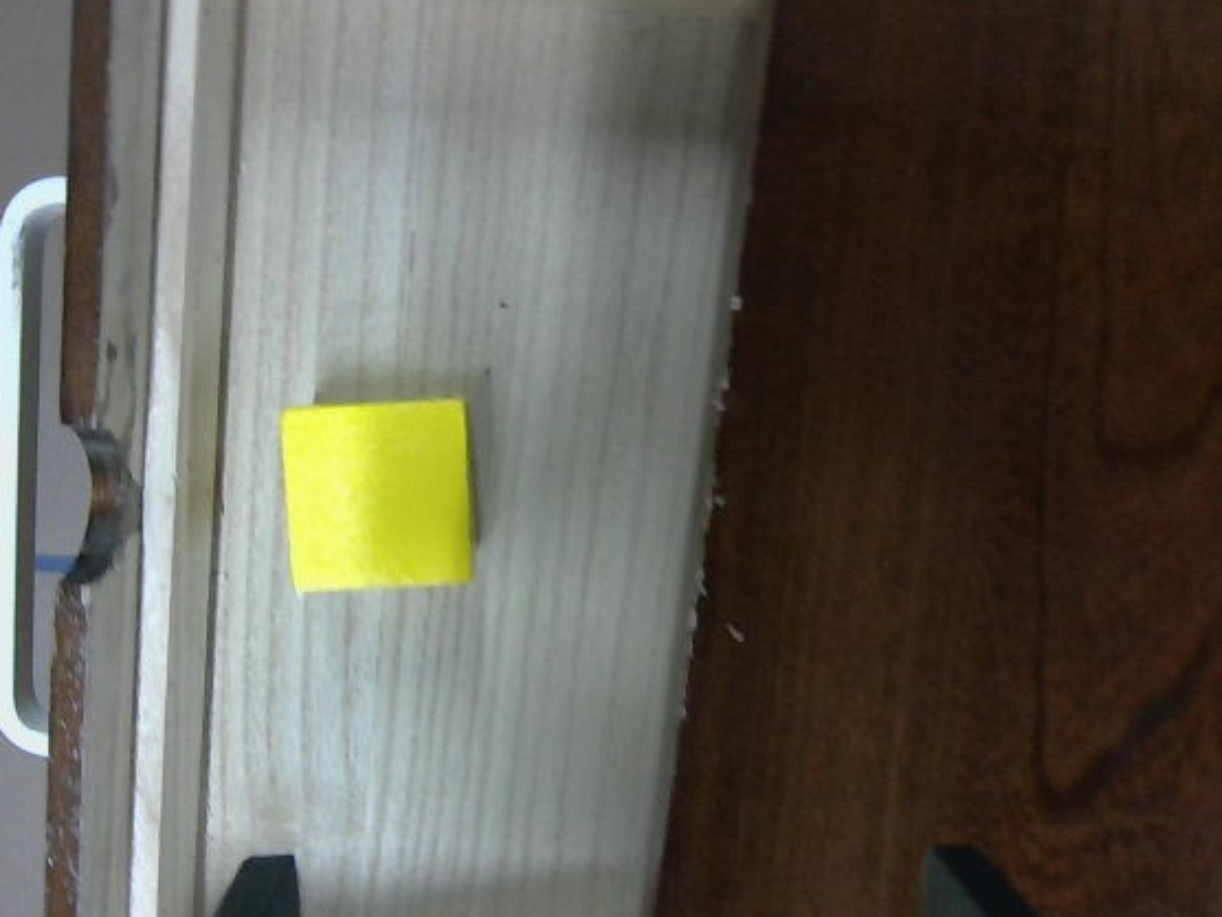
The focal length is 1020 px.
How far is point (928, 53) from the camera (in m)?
0.227
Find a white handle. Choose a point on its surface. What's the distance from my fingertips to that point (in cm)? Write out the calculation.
Where the fingertips would meet: at (603, 873), depth ≈ 16.0 cm
White handle: at (38, 205), depth ≈ 27.7 cm
Forward = object depth − fingertip depth = 27.7 − 16.0 = 11.7 cm
Right of the fingertips ≈ -14.4 cm
Down from the fingertips ≈ -14.0 cm
Straight-line distance = √(forward² + right² + down²) = √(11.7² + (-14.4)² + (-14.0)²) = 23.2 cm
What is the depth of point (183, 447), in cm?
28.5
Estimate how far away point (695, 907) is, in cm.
25.1
